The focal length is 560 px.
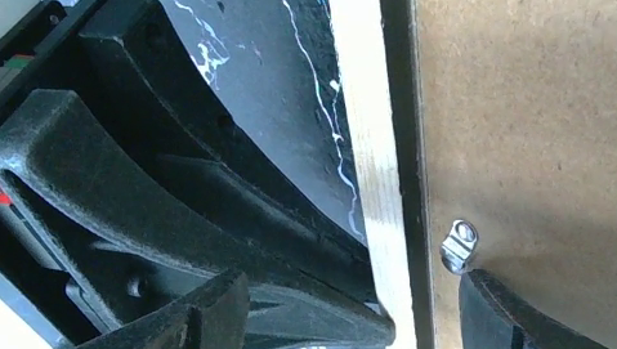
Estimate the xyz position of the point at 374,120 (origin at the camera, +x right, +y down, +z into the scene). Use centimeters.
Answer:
(1.6, -1.2, 13.1)

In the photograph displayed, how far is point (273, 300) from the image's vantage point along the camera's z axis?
162 millimetres

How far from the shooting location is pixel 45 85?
0.138 meters

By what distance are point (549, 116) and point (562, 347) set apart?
43 mm

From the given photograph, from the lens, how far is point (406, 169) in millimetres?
138

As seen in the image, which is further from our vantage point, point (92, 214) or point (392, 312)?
point (392, 312)

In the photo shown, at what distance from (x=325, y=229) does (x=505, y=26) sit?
3.75 inches

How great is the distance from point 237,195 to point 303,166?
4.3 centimetres

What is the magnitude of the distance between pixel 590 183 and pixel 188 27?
0.531 feet

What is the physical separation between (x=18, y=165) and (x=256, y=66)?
0.094 meters

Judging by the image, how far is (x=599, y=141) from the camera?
0.096m

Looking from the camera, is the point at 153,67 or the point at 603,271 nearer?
the point at 603,271

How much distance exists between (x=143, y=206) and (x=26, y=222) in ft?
0.082

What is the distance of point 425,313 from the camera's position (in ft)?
0.567

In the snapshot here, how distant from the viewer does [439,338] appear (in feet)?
0.591

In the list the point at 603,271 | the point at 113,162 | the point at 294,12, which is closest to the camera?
the point at 603,271

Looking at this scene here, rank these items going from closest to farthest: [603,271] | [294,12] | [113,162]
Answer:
[603,271] < [113,162] < [294,12]

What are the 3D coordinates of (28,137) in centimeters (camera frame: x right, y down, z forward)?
(-5.5, -0.7, 12.0)

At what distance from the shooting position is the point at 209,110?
0.554 feet

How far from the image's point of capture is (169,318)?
0.107 m

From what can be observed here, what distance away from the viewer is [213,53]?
21.4 cm

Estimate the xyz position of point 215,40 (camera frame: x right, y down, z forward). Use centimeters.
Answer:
(-3.2, -4.7, 20.8)

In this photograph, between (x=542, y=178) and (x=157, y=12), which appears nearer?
(x=542, y=178)
